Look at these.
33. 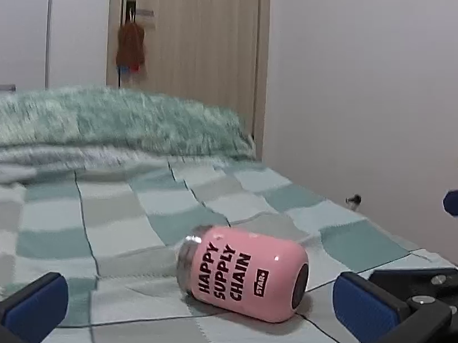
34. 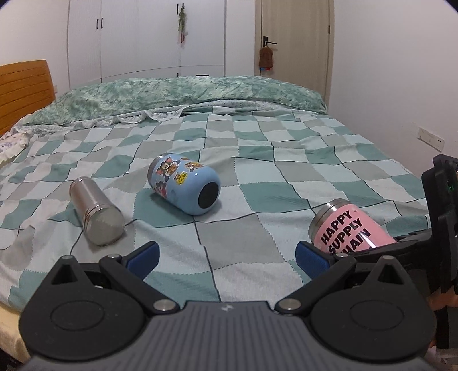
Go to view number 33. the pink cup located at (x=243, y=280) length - 124mm
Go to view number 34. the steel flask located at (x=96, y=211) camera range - 242mm
